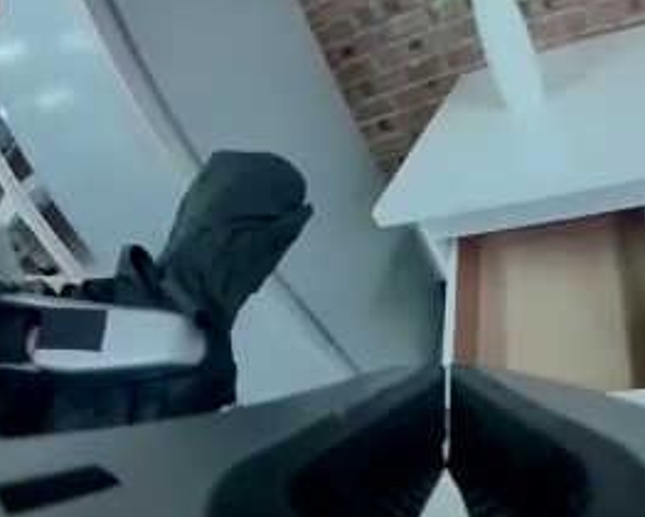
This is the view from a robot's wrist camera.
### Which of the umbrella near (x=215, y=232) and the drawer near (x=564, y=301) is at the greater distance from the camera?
the drawer

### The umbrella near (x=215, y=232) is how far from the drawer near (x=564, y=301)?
roughly 49.1 cm

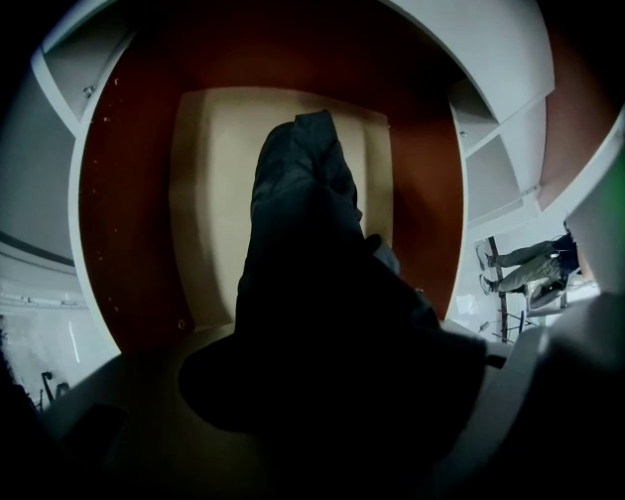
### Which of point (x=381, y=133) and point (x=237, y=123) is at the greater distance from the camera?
point (x=381, y=133)

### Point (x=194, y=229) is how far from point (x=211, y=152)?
roughly 8.1 cm

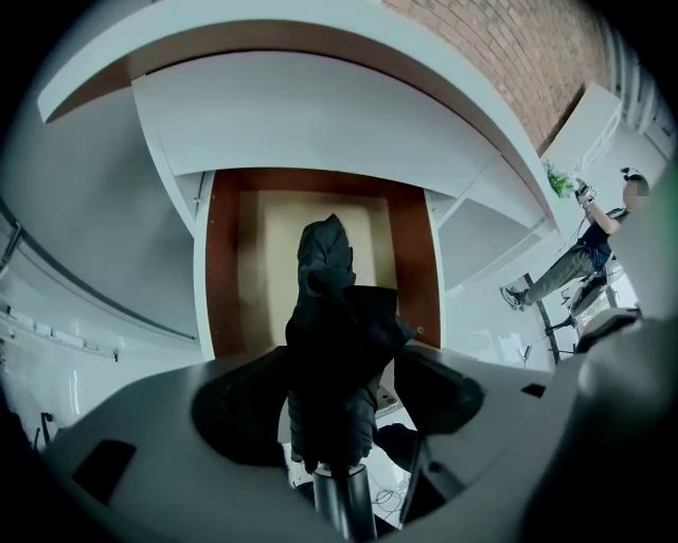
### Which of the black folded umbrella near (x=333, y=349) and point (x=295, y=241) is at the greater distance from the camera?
point (x=295, y=241)

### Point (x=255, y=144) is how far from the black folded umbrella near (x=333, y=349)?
roughly 15.0 cm

